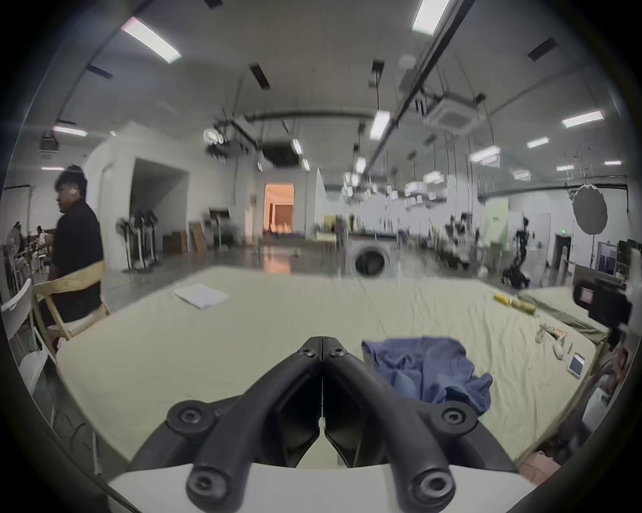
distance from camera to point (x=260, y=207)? 6.88 m
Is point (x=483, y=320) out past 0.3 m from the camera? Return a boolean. True
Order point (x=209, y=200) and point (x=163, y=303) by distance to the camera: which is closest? Point (x=163, y=303)
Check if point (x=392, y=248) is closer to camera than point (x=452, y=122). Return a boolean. True
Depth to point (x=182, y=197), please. 4.24 m
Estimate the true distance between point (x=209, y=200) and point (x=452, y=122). 6.83 m
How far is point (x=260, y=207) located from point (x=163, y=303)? 6.87 m
